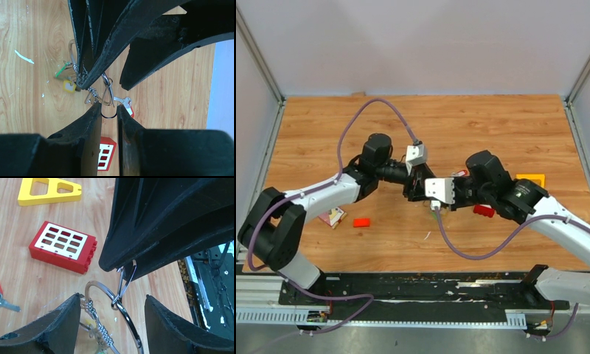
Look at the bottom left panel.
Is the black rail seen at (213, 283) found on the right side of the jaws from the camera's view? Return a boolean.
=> true
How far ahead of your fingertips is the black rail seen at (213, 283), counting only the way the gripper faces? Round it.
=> 15 centimetres
